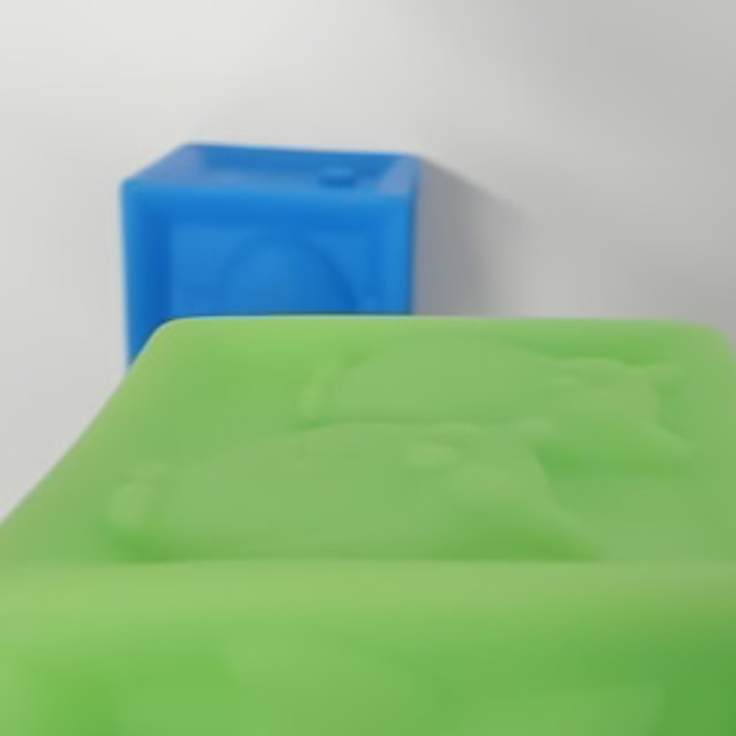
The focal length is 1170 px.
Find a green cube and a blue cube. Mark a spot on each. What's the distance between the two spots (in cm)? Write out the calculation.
Green cube: pixel (374, 598), depth ~ 6.9 cm
Blue cube: pixel (236, 229), depth ~ 22.4 cm
Difference in the image plane ~ 5.1 cm
Depth difference = 22.4 - 6.9 = 15.5 cm
Distance = sqrt(difference in the image plane**2 + depth difference**2) = sqrt(5.1**2 + 15.5**2) = 16.3 cm
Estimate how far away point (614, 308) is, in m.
0.278
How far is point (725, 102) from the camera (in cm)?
26.5
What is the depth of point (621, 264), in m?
0.275
